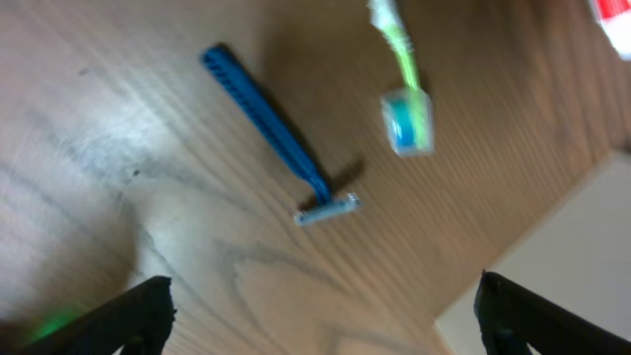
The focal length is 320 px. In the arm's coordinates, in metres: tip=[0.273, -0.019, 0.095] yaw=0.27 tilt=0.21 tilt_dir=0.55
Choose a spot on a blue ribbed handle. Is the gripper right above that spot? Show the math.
Blue ribbed handle: pixel (222, 64)
Where the gripper would land: (279, 166)
Offset right in the image ≈ -0.027 m
Offset up in the image ≈ 0.058 m
Image right, in the arm's axes = (cos(yaw), sin(yaw)) = (cos(0.27), sin(0.27)) = (0.964, 0.267)
Image up, in the arm's axes = (-sin(yaw), cos(yaw)) = (-0.267, 0.964)
Move = offset right · image right + offset up · image up = -0.027 · (0.964, 0.267) + 0.058 · (-0.267, 0.964) = (-0.042, 0.049) m
Goal = tip + move = (0.273, -0.019) + (-0.042, 0.049) = (0.231, 0.030) m
Length of the move = √((-0.042)² + 0.049²) = 0.065 m
Lined up (within 0.02 m)? 0.065 ≥ 0.02, so no
